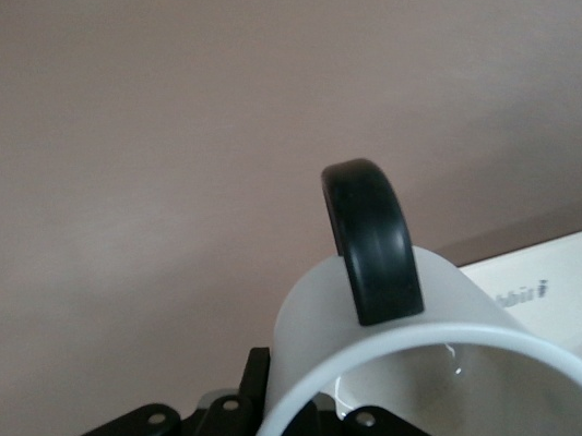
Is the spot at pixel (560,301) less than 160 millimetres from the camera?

No.

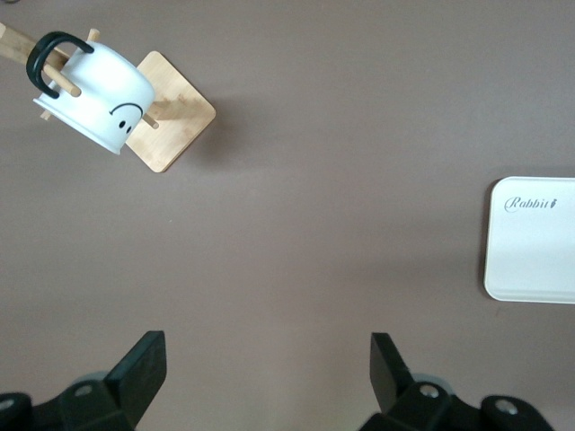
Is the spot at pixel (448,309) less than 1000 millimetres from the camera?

Yes.

